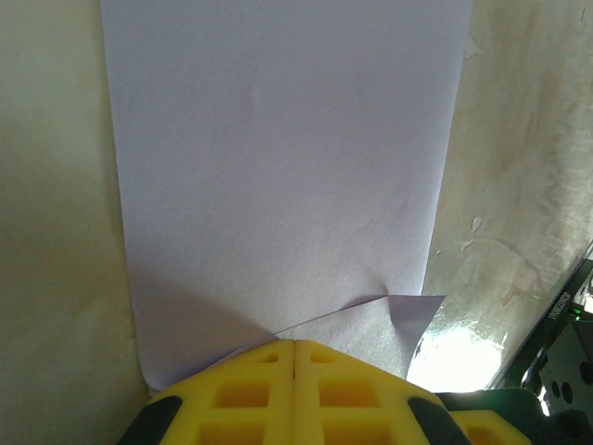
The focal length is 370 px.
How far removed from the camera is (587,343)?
11.4 cm

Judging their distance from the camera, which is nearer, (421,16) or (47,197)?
(47,197)

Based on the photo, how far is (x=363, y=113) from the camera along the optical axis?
0.090 m

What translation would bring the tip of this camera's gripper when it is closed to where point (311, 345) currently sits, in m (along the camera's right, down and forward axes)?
(0.004, -0.006, -0.007)

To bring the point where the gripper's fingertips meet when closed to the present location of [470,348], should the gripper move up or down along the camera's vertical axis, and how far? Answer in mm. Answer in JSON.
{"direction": "down", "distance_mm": 32}

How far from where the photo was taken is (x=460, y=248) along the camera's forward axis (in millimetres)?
150

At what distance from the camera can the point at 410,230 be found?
0.393 ft

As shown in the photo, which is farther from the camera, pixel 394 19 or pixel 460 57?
pixel 460 57

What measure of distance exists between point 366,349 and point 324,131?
0.074m

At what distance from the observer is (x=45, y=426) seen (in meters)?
0.059

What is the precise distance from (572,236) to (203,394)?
0.342 metres

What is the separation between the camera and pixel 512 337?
253 millimetres

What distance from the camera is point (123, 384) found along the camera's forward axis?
0.066 meters

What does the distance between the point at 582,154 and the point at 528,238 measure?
8.8 centimetres

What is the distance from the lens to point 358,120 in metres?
0.089

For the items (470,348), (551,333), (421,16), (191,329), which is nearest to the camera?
(191,329)

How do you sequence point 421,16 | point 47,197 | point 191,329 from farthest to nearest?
point 421,16, point 191,329, point 47,197

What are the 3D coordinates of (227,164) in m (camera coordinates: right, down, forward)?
(-0.012, -0.011, 0.068)

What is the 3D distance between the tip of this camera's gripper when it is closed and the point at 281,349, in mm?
11

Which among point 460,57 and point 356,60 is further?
point 460,57

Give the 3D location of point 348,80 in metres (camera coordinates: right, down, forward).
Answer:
(0.013, -0.033, 0.083)

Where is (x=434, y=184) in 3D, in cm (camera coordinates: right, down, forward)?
(4.8, -1.4, 12.2)

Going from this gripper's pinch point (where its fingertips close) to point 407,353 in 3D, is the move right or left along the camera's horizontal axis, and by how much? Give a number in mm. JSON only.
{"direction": "right", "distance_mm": 44}

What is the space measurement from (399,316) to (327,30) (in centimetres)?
9.4

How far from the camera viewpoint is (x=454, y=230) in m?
0.142

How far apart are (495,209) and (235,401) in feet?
0.479
